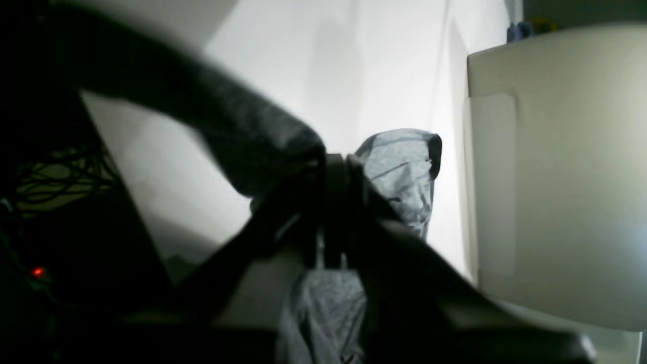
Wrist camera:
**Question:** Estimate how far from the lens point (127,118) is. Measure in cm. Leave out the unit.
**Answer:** 18.0

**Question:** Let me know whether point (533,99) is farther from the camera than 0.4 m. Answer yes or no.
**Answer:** Yes

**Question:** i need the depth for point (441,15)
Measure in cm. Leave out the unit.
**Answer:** 59.7

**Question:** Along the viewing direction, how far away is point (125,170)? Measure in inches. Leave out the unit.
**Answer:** 7.2

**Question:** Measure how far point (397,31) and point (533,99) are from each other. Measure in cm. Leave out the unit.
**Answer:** 41.1

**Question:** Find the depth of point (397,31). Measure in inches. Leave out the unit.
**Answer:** 17.8

